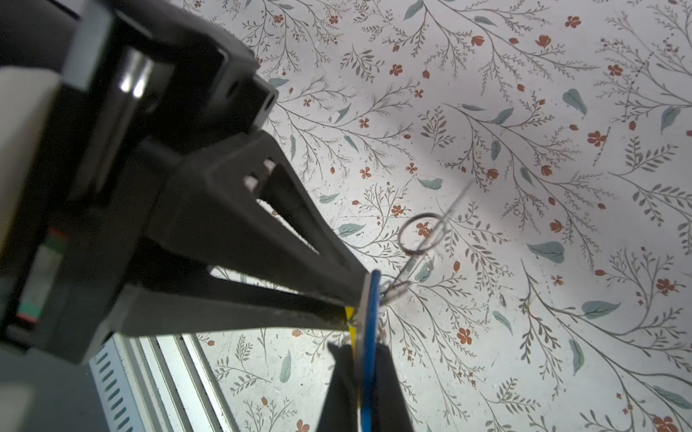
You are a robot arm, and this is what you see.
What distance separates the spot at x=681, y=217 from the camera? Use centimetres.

about 24.7 cm

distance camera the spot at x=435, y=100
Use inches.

about 13.2 in

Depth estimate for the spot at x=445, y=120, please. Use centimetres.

about 32.6 cm

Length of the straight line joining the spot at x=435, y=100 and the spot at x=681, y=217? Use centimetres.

about 26.0 cm

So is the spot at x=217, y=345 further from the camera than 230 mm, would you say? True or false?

true

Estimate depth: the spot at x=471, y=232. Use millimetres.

about 295 mm

